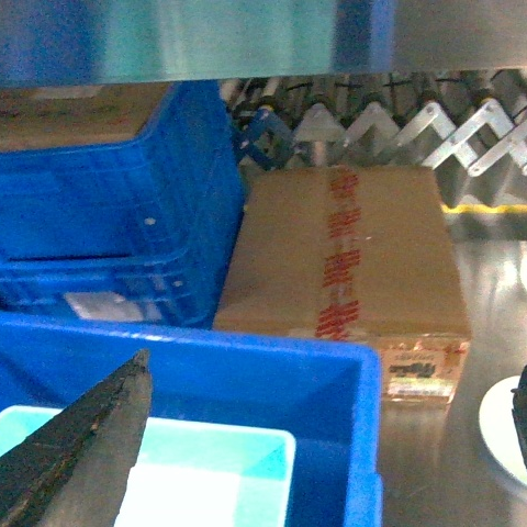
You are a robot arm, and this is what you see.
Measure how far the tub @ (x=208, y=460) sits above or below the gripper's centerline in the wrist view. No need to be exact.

Offset is 35cm down.

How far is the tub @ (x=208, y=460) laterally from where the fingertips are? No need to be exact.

It's 11cm to the left.

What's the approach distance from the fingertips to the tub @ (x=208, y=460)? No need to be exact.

24cm from the fingertips.

